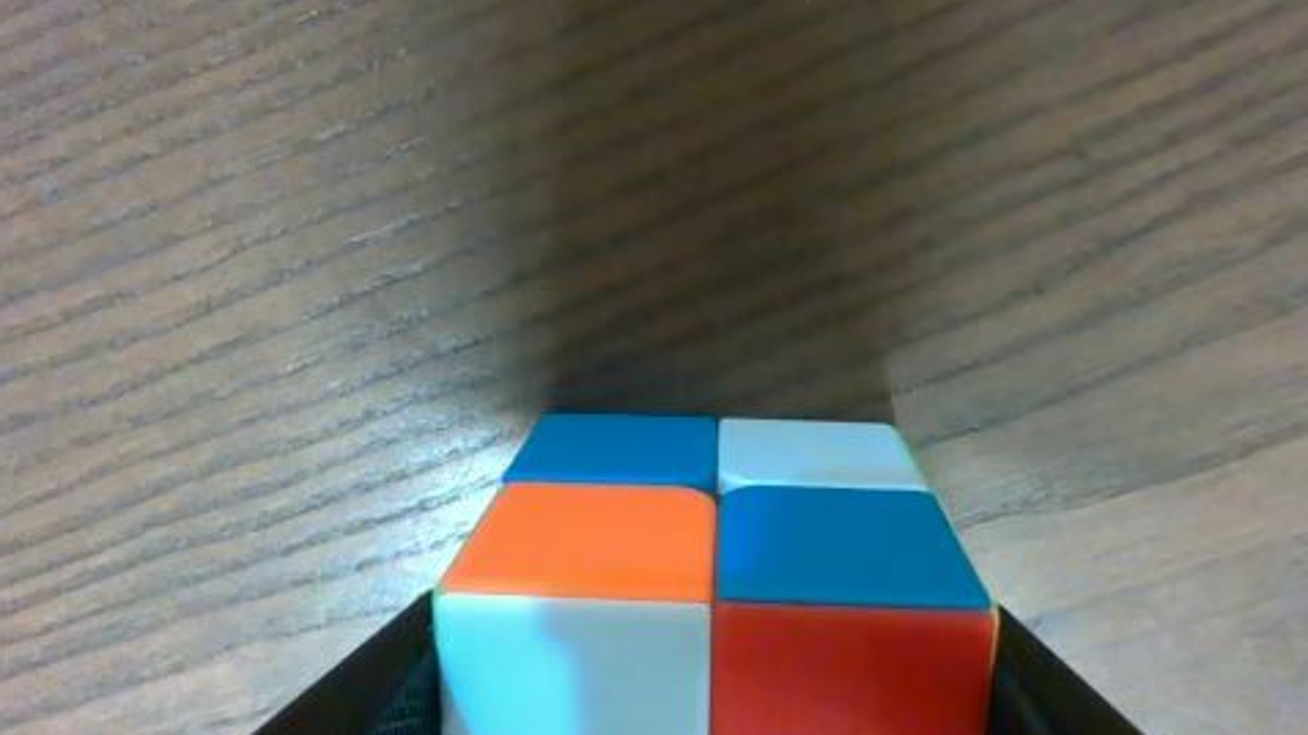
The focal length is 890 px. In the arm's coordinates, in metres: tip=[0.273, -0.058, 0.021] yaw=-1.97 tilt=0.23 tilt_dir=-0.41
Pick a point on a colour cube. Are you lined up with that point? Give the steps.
Colour cube: pixel (719, 615)
Where the gripper would land: (705, 668)
Offset right in the picture ~ 0.001 m
Offset up in the picture ~ 0.016 m
Picture right, in the arm's axes = (cos(yaw), sin(yaw)) = (cos(-1.97), sin(-1.97)) = (-0.389, -0.921)
Picture up, in the arm's axes = (-sin(yaw), cos(yaw)) = (0.921, -0.389)
Move = offset right * picture right + offset up * picture up = 0.001 * (-0.389, -0.921) + 0.016 * (0.921, -0.389) = (0.014, -0.007) m
Goal = tip + move = (0.273, -0.058) + (0.014, -0.007) = (0.287, -0.065) m
Length of the move = sqrt(0.014**2 + (-0.007)**2) = 0.016 m
Lined up (within 0.02 m)? 0.016 < 0.02, so yes
